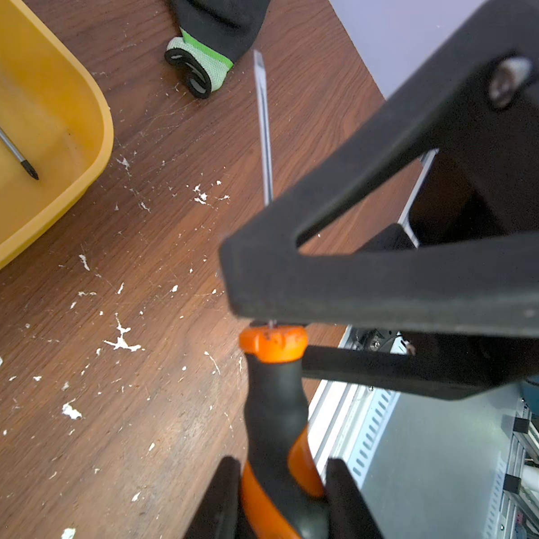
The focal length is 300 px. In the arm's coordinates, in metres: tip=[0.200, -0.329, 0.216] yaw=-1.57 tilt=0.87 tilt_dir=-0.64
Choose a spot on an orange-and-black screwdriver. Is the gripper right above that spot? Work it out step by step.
Orange-and-black screwdriver: pixel (285, 508)
Going straight down, the gripper lands at: (147, 395)
Offset right in the image ≈ -0.016 m (measured parallel to the ground, though from here the point appears right of the landing spot)
Offset up in the image ≈ 0.000 m
Image right, in the arm's axes = (cos(yaw), sin(yaw)) = (cos(-1.57), sin(-1.57)) = (0.001, -1.000)
Image up, in the arm's axes = (-sin(yaw), cos(yaw)) = (1.000, 0.001)
Move = offset right × image right + offset up × image up = -0.016 × (0.001, -1.000) + 0.000 × (1.000, 0.001) = (0.000, 0.016) m
Goal = tip + move = (0.200, -0.329) + (0.000, 0.016) = (0.200, -0.313) m
Distance to move = √(0.000² + 0.016²) = 0.016 m
Lined up (within 0.02 m)? 0.016 < 0.02, so yes
